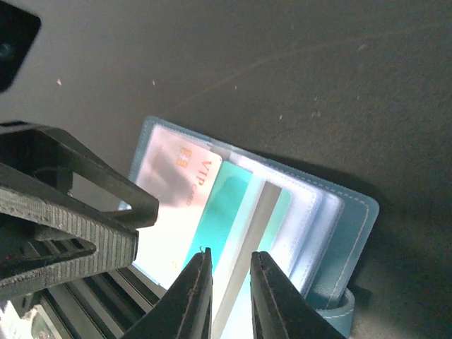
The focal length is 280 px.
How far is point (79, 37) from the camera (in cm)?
29.1
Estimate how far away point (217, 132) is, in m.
0.177
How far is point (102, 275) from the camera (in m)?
0.229
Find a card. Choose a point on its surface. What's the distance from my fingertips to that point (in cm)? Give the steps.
Where the fingertips would meet: at (231, 266), depth ~ 9.6 cm
Card: at (179, 171), depth ~ 17.6 cm
Ahead = object depth - fingertip depth = 17.6 - 9.6 = 8.0 cm
Right of the fingertips ~ -3.0 cm
Down from the fingertips ~ -3.3 cm
Straight-line distance = sqrt(ahead**2 + right**2 + down**2) = sqrt(8.0**2 + (-3.0)**2 + (-3.3)**2) = 9.2 cm
